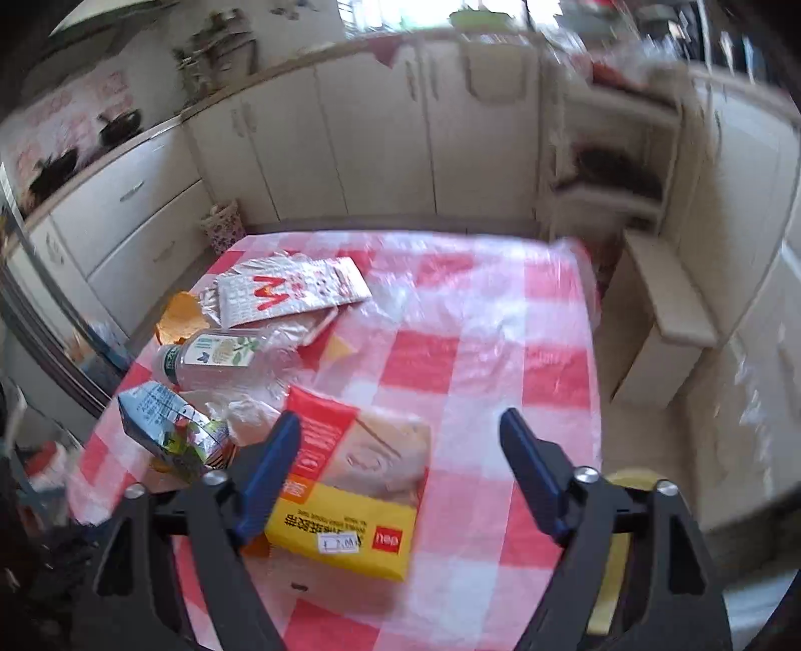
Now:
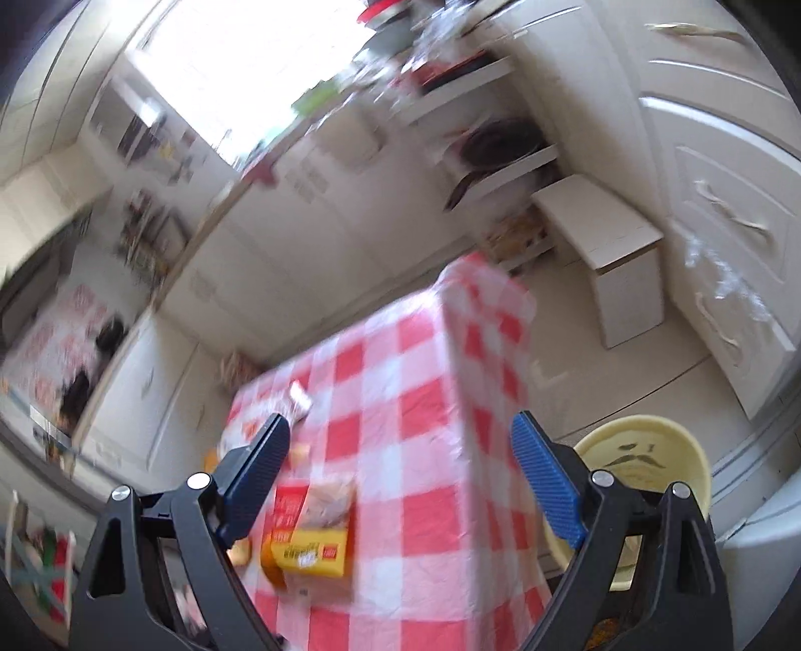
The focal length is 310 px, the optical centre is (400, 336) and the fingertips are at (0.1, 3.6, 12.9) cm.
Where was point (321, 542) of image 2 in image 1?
[371, 521]
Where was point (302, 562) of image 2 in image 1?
[327, 545]
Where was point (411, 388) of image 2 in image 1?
[542, 345]
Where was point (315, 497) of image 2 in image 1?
[365, 438]
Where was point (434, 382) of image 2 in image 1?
[575, 352]
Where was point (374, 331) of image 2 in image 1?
[487, 254]
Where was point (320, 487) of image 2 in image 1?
[377, 424]
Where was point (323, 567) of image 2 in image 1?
[367, 561]
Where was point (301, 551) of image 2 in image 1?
[328, 525]
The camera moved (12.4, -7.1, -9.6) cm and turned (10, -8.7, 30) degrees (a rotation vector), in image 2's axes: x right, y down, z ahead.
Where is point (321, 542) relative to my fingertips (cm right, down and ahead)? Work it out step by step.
Match in image 1: (371, 521)
Lens distortion: too large to triangulate
Depth ≈ 22.1 cm
Right of the camera ≈ -7.0 cm
Down from the camera ≈ 18.1 cm
Offset = (right, down, depth) - fingertips = (-7.0, 18.1, 22.1) - (0.1, 3.6, 12.9) = (-7.1, 14.5, 9.2) cm
Would the fingertips close on that exact spot? no
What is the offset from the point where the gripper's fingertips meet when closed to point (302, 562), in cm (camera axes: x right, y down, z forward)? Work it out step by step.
Match in image 1: (327, 545)
Lens distortion: too large to triangulate
Depth ≈ 21.3 cm
Right of the camera ≈ -8.9 cm
Down from the camera ≈ 20.3 cm
Offset = (right, down, depth) - fingertips = (-8.9, 20.3, 21.3) - (0.1, 3.6, 12.9) = (-9.0, 16.7, 8.4) cm
Would the fingertips close on that exact spot? no
